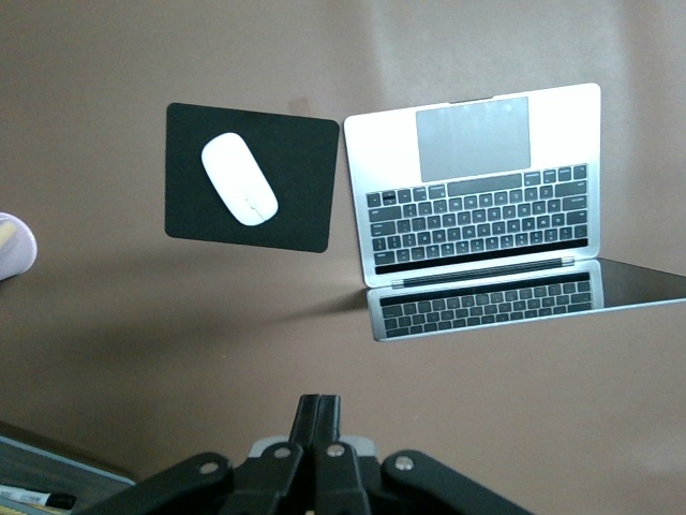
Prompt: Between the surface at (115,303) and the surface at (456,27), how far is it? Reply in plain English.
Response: About 53.8 centimeters apart.

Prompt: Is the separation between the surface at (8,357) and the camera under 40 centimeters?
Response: no

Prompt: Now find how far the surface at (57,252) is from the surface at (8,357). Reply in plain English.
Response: Best guess: 17.0 centimeters.

